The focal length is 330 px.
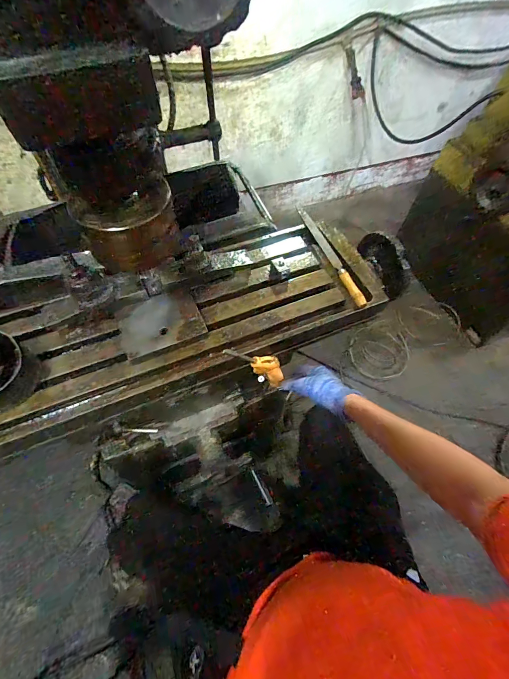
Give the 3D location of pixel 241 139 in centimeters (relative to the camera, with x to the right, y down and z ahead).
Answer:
(-6.3, -98.6, 160.4)

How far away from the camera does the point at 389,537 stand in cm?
56.2

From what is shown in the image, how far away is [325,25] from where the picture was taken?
4.588 feet

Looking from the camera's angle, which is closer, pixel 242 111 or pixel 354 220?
pixel 242 111

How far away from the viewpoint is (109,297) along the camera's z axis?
51.3cm

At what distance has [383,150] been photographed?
1923mm

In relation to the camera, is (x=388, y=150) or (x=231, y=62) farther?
(x=388, y=150)

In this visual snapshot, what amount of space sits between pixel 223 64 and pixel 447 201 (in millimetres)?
1061

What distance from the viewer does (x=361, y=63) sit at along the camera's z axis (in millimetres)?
1453

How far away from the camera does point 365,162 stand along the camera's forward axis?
1960 mm

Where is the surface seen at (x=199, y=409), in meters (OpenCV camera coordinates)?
(-0.108, 0.136, 0.631)

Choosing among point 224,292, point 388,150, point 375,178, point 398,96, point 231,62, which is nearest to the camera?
point 224,292

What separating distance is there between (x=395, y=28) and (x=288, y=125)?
0.576 m

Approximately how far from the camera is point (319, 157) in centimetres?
184.0

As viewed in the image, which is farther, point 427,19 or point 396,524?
point 427,19

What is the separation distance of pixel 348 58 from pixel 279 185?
2.091 feet

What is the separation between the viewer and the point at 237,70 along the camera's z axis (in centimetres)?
136.3

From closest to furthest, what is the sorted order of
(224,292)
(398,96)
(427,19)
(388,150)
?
(224,292)
(427,19)
(398,96)
(388,150)

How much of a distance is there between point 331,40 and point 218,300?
1.510 meters

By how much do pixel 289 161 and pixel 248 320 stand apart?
1585 millimetres

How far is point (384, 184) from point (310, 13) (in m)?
1.224

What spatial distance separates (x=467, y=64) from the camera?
1.609 m

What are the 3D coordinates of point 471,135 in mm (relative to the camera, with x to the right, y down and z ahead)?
(850, -799, 1274)
